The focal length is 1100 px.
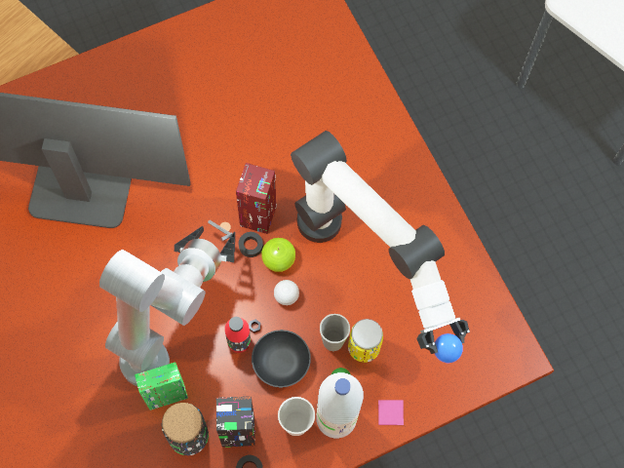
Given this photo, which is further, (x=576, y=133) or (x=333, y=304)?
(x=576, y=133)

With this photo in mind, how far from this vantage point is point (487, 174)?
3.31 m

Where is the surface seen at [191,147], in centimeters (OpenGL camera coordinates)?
(-28.5, 20.4, -260.1)

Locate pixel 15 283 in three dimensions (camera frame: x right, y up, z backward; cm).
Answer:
(-66.9, -11.1, -247.5)

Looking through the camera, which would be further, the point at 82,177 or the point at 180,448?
the point at 82,177

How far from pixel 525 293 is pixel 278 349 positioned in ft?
3.34

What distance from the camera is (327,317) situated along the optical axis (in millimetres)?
2351

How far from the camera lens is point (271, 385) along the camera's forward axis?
7.772 ft

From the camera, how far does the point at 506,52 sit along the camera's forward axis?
345.4 cm

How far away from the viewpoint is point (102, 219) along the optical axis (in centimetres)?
252.2

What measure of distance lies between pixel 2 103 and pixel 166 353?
2.081 ft

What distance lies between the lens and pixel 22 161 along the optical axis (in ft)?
7.98

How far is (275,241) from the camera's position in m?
2.45

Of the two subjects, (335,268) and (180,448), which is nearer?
(180,448)

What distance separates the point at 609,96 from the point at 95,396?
189.5cm

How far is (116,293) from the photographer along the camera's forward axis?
1.99 metres

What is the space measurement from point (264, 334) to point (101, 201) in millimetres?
501
